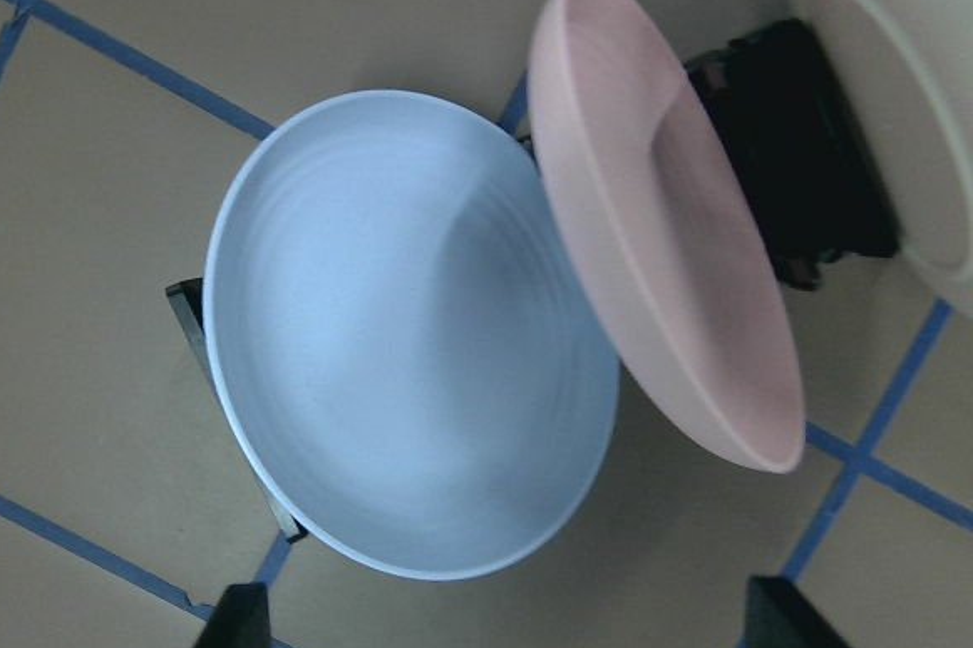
Question: What is the current distance between the fingertips and the plate @ column 404, row 349?
Answer: Close to 8.1 inches.

